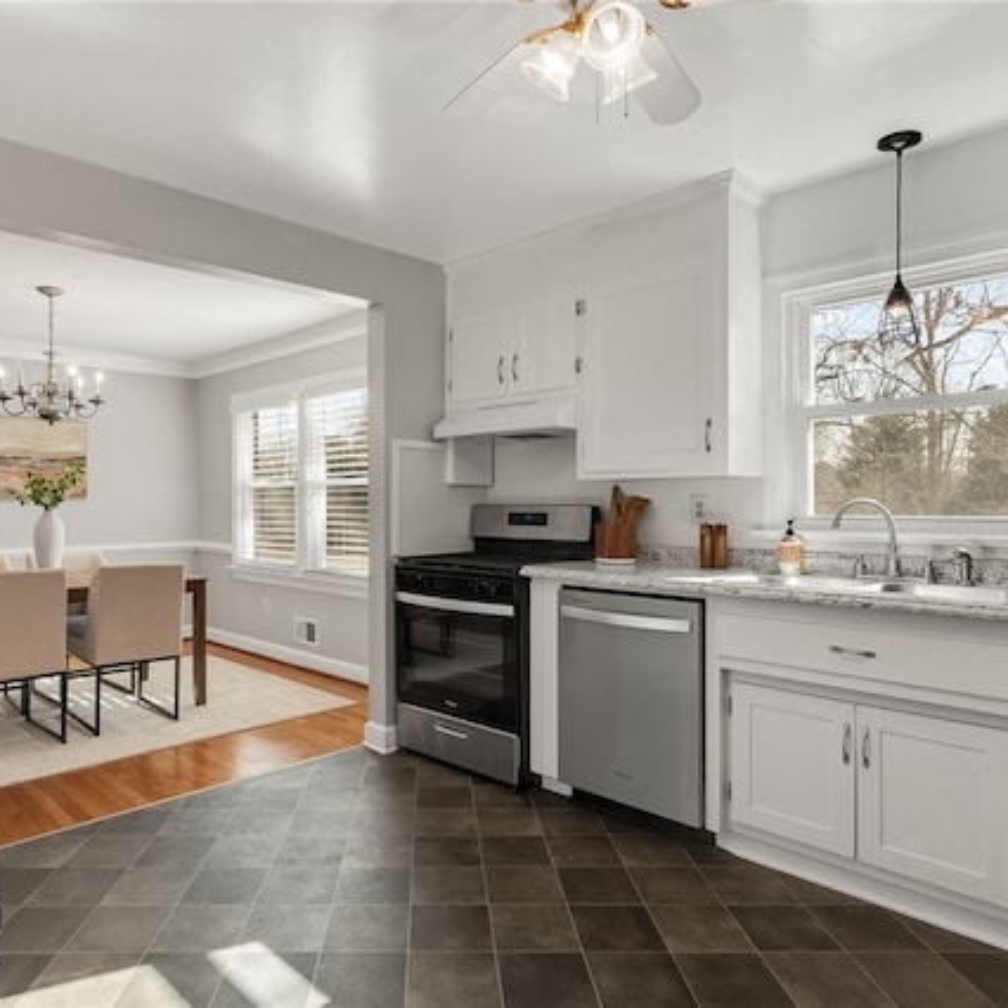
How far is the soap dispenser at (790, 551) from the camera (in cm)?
285.4
